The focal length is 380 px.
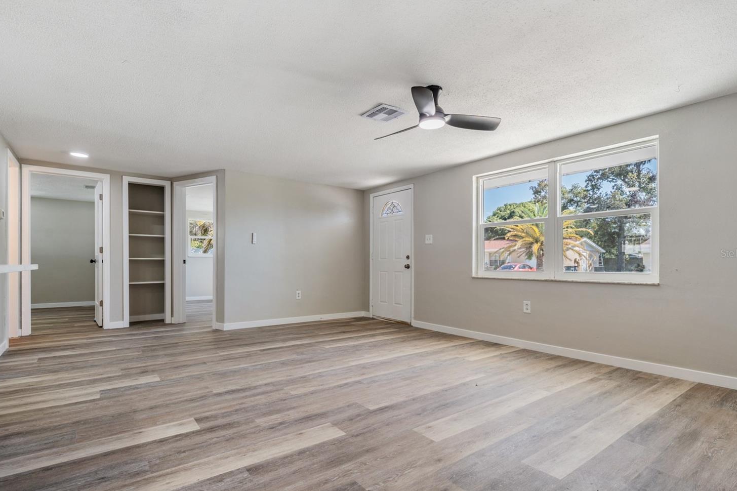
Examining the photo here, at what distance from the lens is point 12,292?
4.49 meters

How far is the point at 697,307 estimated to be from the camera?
305 cm

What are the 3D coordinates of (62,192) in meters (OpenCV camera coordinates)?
(-5.86, -1.02, 7.12)

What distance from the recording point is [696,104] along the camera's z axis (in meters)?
3.12

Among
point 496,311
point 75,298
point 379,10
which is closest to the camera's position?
point 379,10

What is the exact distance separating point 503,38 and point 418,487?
93.7 inches

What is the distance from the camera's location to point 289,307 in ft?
19.2

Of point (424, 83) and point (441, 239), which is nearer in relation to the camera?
point (424, 83)

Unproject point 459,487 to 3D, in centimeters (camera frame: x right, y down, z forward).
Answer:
(39, 104, 161)

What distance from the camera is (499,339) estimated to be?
176 inches

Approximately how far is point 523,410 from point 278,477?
1617 mm

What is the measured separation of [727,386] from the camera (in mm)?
2888

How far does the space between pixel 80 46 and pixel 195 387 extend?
7.81 feet

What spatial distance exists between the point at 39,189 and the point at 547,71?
27.6 ft

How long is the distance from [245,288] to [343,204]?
2239 millimetres

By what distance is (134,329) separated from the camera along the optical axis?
5.25m

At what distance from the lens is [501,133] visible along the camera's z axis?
3822 mm

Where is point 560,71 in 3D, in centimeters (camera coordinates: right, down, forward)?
(129, -117, 260)

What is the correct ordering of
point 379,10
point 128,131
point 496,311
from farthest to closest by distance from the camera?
point 496,311
point 128,131
point 379,10

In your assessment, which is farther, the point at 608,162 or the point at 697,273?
the point at 608,162

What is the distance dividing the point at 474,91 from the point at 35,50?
2.89 m

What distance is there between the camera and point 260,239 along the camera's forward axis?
18.4 ft
